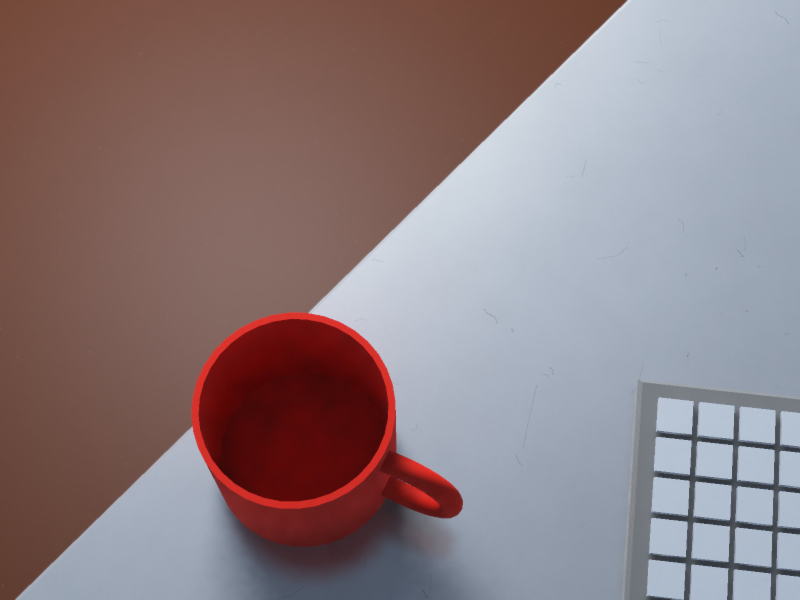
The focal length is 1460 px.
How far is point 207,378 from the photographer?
62.1 cm

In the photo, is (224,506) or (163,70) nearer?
(224,506)

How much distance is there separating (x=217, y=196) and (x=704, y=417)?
960 mm

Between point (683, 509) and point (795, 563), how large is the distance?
54mm

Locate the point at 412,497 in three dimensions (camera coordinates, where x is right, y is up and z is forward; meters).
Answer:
(0.006, -0.089, 0.655)

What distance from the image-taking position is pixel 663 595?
0.647m

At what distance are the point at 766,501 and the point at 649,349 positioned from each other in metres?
0.092

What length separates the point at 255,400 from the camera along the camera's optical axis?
2.274 ft

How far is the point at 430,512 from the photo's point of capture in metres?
0.649

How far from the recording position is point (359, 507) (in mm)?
639

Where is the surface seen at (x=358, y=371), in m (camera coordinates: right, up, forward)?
(-0.019, -0.033, 0.665)

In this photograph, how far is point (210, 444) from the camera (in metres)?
0.647

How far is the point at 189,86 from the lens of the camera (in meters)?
1.607

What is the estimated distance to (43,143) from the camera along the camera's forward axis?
5.194 ft

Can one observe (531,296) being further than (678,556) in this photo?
Yes

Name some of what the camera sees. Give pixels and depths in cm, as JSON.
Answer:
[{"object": "mug", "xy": [307, 432], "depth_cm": 68.8}]

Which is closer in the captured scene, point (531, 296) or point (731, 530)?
point (731, 530)

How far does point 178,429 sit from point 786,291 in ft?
2.851
